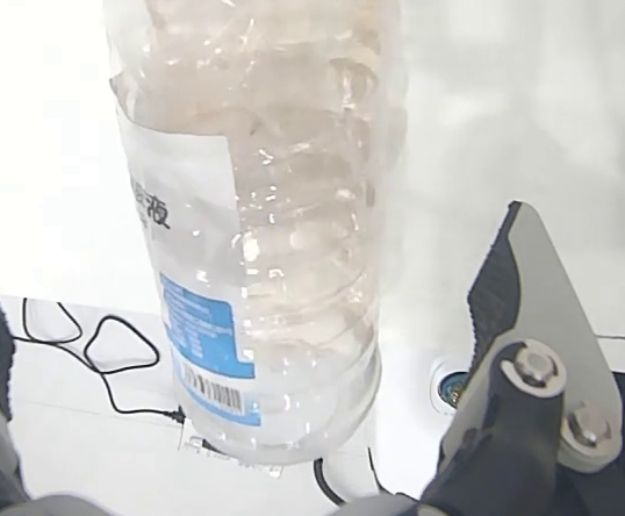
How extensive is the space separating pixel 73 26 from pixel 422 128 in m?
0.11

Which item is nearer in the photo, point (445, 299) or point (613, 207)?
point (613, 207)

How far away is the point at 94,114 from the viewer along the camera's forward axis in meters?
0.17

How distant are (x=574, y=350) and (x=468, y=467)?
3.3 centimetres

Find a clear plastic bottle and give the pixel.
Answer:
[257, 116]

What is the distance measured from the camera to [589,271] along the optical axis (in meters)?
0.19

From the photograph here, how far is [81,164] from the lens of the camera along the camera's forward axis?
18.2 cm

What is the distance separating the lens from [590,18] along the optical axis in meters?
0.14

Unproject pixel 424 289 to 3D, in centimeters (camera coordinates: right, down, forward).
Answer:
(3.9, 1.1, 20.5)

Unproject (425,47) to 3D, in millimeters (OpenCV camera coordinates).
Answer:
(31, -57, 149)

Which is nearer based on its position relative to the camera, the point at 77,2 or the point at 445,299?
the point at 77,2

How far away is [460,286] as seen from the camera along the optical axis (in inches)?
7.99

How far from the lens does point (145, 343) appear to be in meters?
1.16

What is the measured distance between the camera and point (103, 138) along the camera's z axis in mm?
175

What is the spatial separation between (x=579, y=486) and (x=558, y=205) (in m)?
0.11

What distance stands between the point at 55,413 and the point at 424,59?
1.49 meters

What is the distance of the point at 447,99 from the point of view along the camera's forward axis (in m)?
0.16
